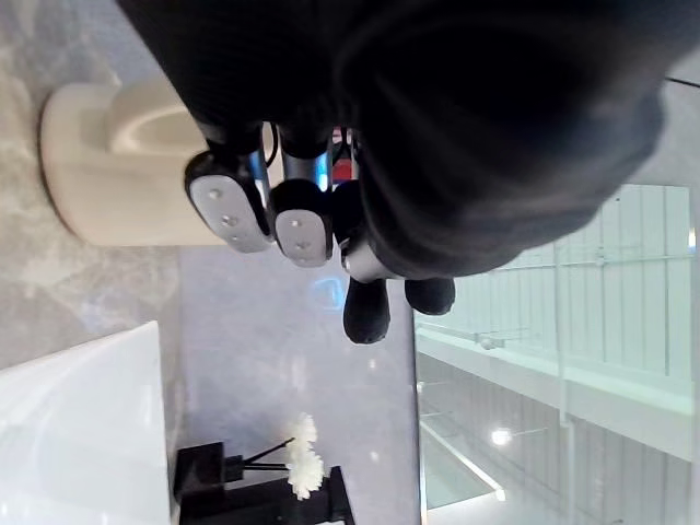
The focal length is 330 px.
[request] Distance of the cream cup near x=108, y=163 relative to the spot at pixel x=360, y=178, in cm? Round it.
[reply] 14
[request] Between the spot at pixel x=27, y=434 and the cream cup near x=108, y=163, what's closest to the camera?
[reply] spot at pixel x=27, y=434
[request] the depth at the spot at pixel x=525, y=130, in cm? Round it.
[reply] 5
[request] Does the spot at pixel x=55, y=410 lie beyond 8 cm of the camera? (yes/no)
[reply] yes
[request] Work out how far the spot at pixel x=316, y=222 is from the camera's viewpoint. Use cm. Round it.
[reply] 10
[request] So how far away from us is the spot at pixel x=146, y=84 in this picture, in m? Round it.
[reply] 0.14
